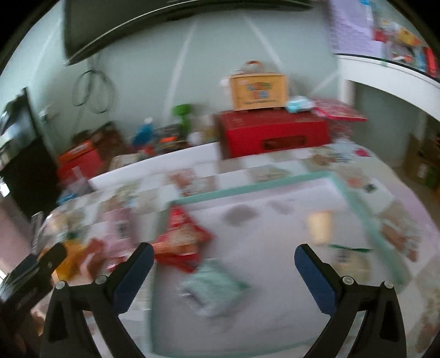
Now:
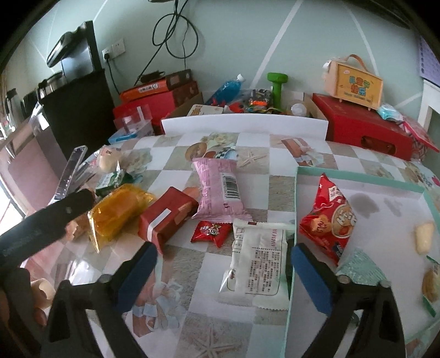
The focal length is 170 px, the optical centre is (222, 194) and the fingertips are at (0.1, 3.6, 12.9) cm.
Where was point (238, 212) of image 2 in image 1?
[127, 247]
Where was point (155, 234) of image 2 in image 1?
[85, 271]
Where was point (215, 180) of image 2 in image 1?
[113, 228]
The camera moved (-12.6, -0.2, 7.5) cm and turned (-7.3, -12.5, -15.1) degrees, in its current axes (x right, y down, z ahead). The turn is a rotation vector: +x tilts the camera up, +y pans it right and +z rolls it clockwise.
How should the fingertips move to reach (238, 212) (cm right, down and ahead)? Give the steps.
Match in image 1: (127, 247)
Lens distortion: too large to triangulate
Estimated depth: about 18.6 cm
Right of the camera = (x - centre x) * depth / focal length = (238 - 222) * 18.6 / 170 = 1.8 cm
Down from the camera = (y - centre y) * depth / focal length = (212 - 194) * 18.6 / 170 = 2.0 cm
Offset = (right, down, depth) - fingertips = (1.8, 2.0, 18.6) - (0.1, 3.6, 12.9) = (1.7, -1.6, 5.7) cm
Is that point where the fingertips would close? no
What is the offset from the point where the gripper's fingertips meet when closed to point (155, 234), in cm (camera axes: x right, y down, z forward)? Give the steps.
Match in image 1: (85, 271)
Lens distortion: too large to triangulate
Estimated depth: about 16.8 cm
Right of the camera: about -7.3 cm
Down from the camera: about 4.3 cm
Offset = (right, down, depth) - fingertips = (-7.3, 4.3, 16.8) - (0.1, 3.6, 12.9) = (-7.4, 0.7, 3.9) cm
Is that point where the fingertips would close? no
